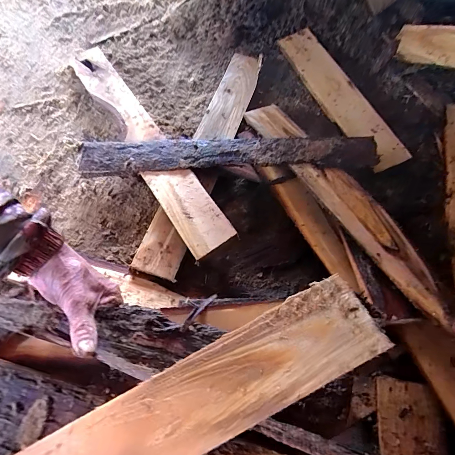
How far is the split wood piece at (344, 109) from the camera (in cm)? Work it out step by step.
Edge pixels: (288, 36), (394, 165)
Real span ≈ 33.3 cm
Span in the image = √((394 - 288)² + (165 - 36)²) = 167 px
Focal length ≈ 310 px
Distance from the camera = focal length × real span / span in the image = 310 × 33.3 / 167 = 61.8 cm
